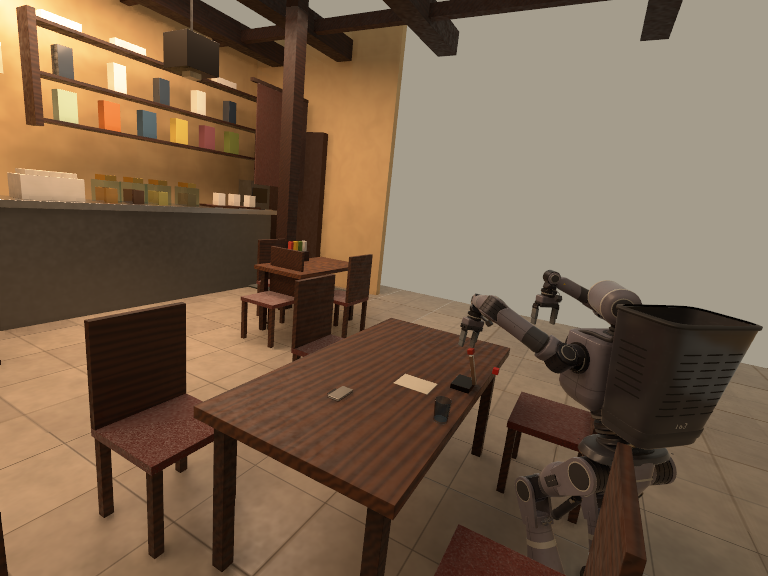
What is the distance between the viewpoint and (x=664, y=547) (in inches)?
78.57

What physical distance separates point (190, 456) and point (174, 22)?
6245 mm

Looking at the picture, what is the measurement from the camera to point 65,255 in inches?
159.20

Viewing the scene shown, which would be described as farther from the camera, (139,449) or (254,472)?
(254,472)

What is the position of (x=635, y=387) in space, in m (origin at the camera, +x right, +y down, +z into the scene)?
(0.803, 0.317, 1.261)

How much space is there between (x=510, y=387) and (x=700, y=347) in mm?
2612

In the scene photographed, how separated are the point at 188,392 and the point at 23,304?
226.4 cm

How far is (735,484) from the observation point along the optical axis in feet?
8.419

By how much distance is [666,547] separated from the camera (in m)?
1.997

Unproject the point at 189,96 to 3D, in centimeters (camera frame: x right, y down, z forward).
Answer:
(-302.8, -298.1, 615.2)

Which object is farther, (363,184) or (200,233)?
(363,184)

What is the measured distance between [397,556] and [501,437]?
1.303 metres

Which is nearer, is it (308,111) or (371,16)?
(371,16)

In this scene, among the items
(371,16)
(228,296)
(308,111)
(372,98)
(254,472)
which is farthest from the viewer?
(308,111)

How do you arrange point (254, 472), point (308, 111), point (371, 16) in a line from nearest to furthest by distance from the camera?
point (254, 472) → point (371, 16) → point (308, 111)

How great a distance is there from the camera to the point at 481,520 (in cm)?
204.6

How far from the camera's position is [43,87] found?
4602mm

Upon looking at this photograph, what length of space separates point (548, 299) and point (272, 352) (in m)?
2.844

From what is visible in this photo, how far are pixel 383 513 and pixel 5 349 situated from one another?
3920 millimetres

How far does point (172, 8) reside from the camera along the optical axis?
5.074 metres

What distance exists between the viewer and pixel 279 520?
1914 millimetres

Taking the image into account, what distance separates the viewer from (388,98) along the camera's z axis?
603.6 cm

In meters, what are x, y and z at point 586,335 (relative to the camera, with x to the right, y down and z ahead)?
(0.750, 0.176, 1.464)
